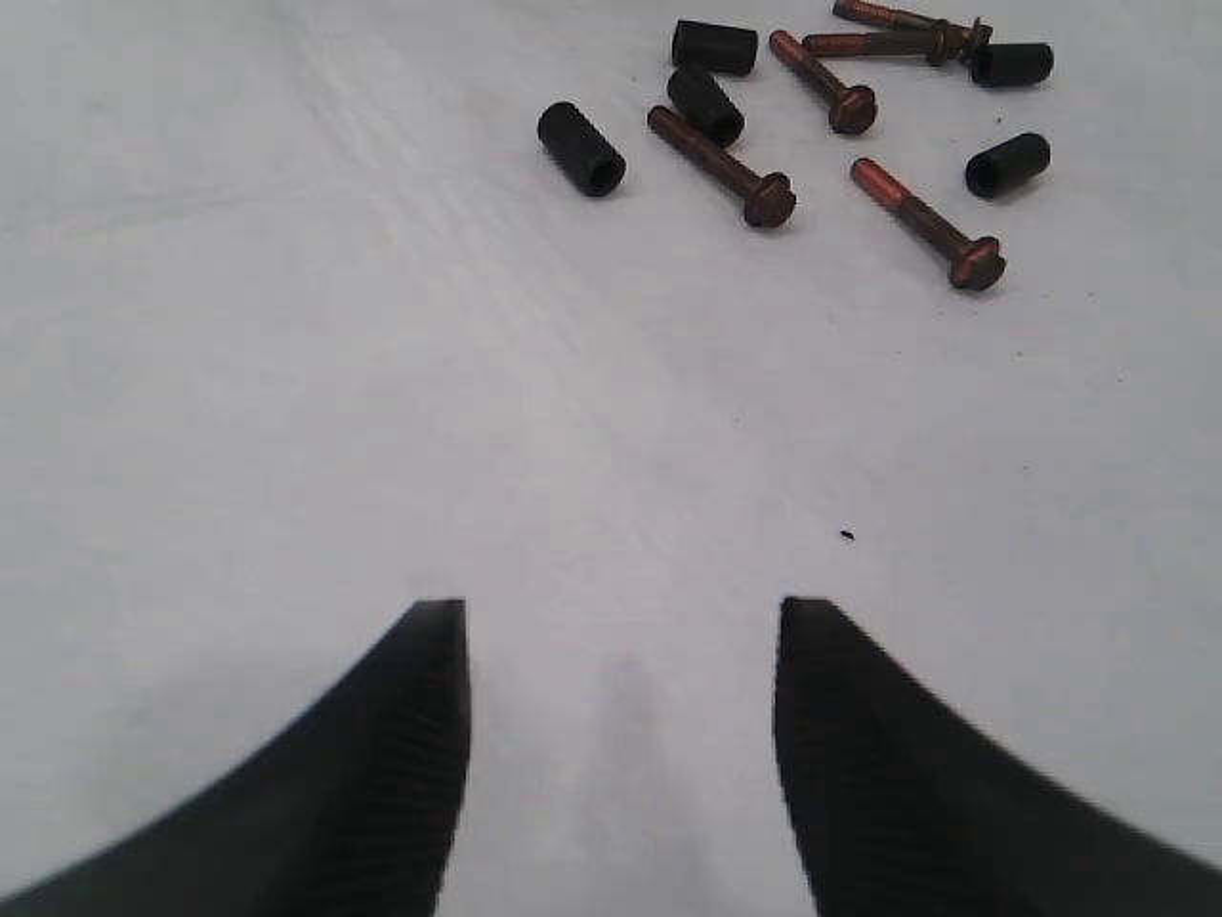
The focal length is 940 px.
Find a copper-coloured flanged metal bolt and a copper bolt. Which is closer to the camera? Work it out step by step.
Copper-coloured flanged metal bolt: at (940, 42), depth ~ 41.7 cm
Copper bolt: at (854, 109), depth ~ 36.9 cm
Compare the depths: 36.9 < 41.7
Closer: copper bolt
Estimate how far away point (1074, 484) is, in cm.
27.0
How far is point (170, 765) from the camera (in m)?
0.180
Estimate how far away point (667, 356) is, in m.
0.277
